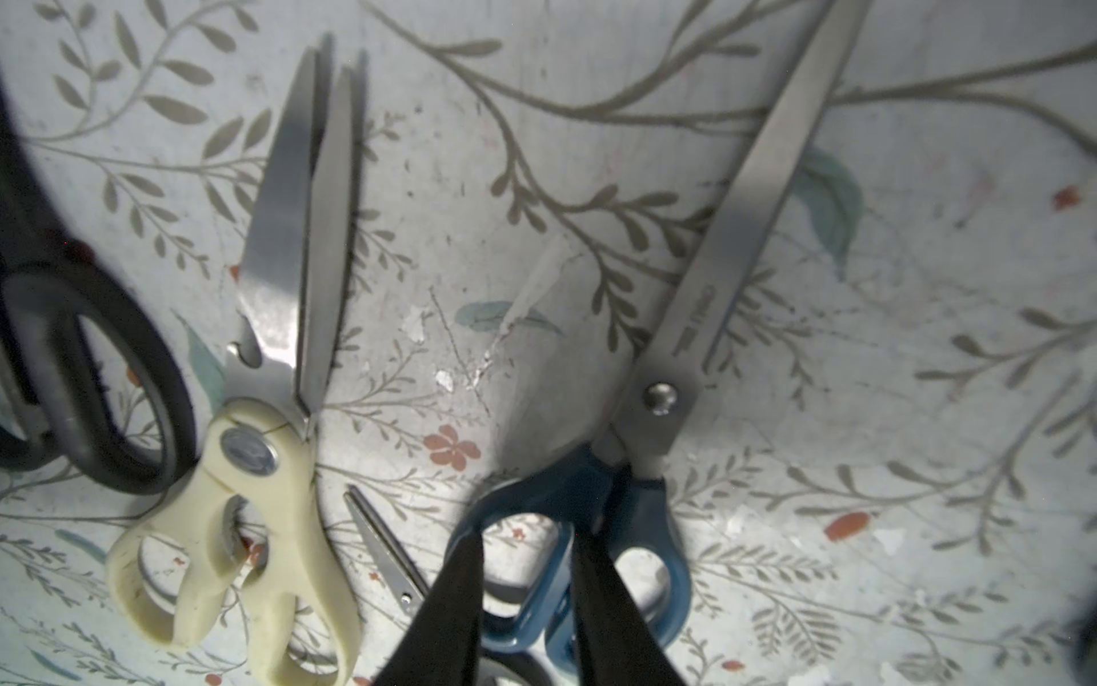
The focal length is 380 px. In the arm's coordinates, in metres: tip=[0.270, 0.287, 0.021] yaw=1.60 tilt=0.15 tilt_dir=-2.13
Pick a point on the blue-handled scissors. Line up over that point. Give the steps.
Blue-handled scissors: pixel (600, 491)
Where the gripper would land: (541, 506)
Gap right in the image ≈ 0.016 m
Gap up in the image ≈ 0.014 m
Image right, in the arm's axes = (cos(yaw), sin(yaw)) = (cos(1.60), sin(1.60)) = (-0.029, 1.000)
Image up, in the arm's axes = (-sin(yaw), cos(yaw)) = (-1.000, -0.029)
Move = gap right × image right + gap up × image up = 0.016 × (-0.029, 1.000) + 0.014 × (-1.000, -0.029) = (-0.014, 0.016) m
Goal = tip + move = (0.270, 0.287) + (-0.014, 0.016) = (0.256, 0.303) m
Length of the move = √((-0.014)² + 0.016²) = 0.021 m
Lined up to begin with (within 0.02 m)? 0.021 ≥ 0.02, so no
